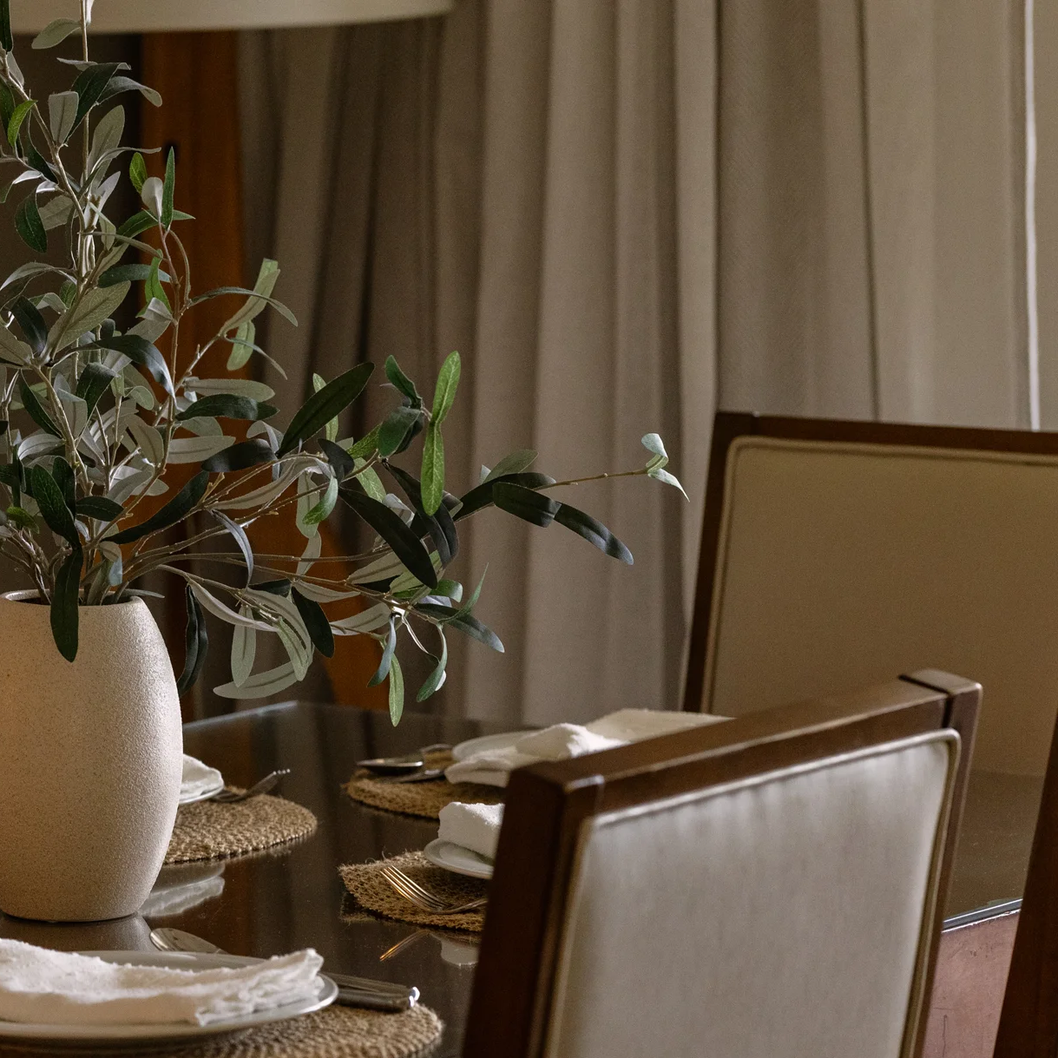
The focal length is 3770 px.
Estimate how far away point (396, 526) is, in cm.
235.3
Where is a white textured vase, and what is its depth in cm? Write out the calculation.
Position in the image: (71, 761)
Opposite edges: (34, 594), (75, 919)
Apparent size = sqrt((75 - 34)**2 + (919 - 594)**2) = 328 px
True size ~ 21.0 cm
Distance = focal length * true size / apparent size = 3770 * 21.0 / 328 = 241.4 cm
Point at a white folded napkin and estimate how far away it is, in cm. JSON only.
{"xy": [96, 982], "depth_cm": 217.2}
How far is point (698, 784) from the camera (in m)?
1.848
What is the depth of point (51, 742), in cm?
240.5
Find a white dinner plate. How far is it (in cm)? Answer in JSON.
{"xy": [90, 1034], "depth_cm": 208.8}
